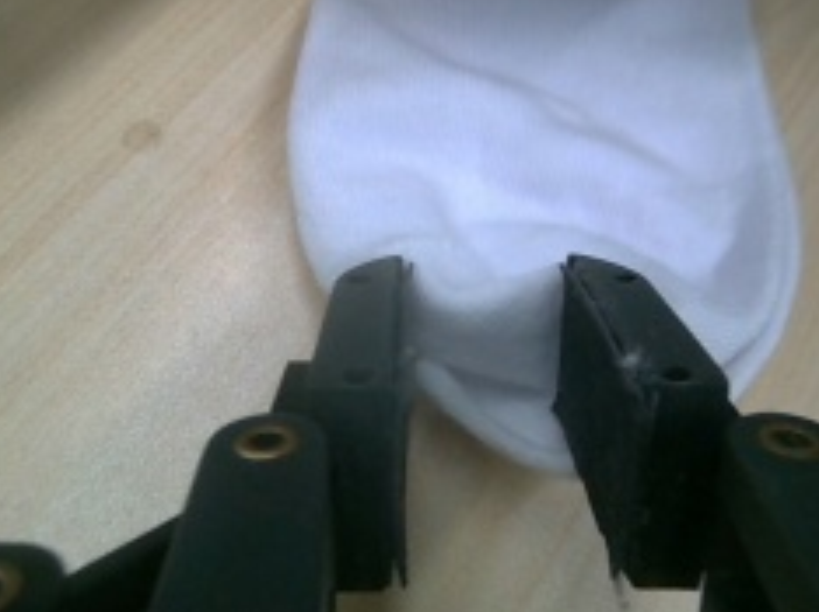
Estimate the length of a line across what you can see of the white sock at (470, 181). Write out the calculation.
True size ~ 8.1 cm
Opposite edges: (292, 150), (795, 240)
Apparent size = sqrt((795 - 292)**2 + (240 - 150)**2) = 511 px
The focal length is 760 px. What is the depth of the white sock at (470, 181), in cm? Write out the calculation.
Distance = focal length * true size / apparent size = 760 * 8.1 / 511 = 12.0 cm
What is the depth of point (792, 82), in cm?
15.9
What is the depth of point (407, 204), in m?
0.108
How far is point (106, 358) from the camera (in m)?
0.112
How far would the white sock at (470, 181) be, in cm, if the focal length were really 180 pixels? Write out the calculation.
Distance = focal length * true size / apparent size = 180 * 8.1 / 511 = 2.9 cm
